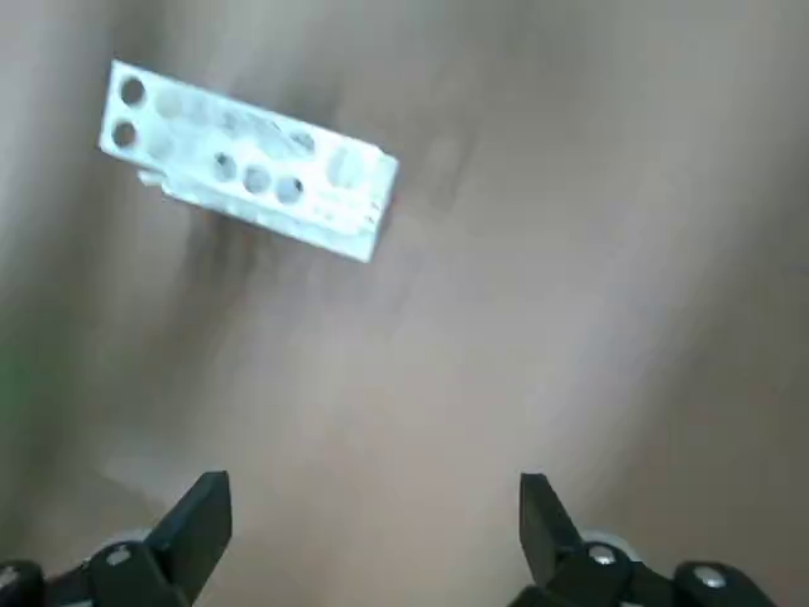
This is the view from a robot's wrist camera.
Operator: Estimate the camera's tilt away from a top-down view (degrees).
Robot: 14°
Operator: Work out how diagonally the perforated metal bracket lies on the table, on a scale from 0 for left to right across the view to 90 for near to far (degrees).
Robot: 18°
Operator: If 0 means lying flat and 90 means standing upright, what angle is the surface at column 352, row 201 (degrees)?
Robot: 3°
